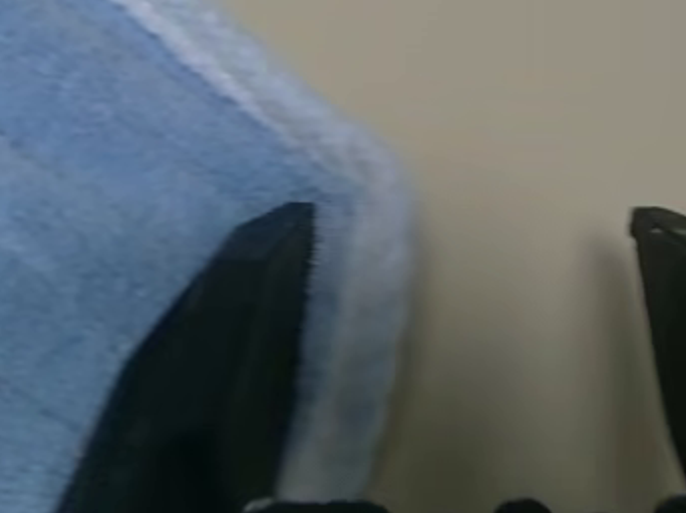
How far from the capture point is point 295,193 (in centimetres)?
12.7

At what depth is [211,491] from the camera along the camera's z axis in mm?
83

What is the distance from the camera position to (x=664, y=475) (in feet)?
0.418

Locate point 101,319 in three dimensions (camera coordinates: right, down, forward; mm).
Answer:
(-33, 8, 112)

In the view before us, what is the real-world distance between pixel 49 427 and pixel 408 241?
0.188 ft

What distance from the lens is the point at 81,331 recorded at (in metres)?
0.112

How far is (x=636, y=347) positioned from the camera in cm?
13.0

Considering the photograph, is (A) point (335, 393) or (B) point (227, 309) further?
(A) point (335, 393)

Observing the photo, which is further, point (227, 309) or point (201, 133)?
point (201, 133)

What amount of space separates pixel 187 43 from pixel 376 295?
0.164ft

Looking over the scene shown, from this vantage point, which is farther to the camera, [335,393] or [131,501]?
[335,393]

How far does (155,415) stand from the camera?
80mm

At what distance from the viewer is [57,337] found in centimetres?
11.2

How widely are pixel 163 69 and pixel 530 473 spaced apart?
0.084 m

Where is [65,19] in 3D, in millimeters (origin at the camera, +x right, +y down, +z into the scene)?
(-44, -37, 124)

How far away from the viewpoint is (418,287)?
0.126 meters

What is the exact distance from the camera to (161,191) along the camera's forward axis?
120 mm

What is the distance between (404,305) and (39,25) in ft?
0.236

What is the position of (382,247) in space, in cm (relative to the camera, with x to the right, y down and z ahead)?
(0.6, -0.1, 12.7)
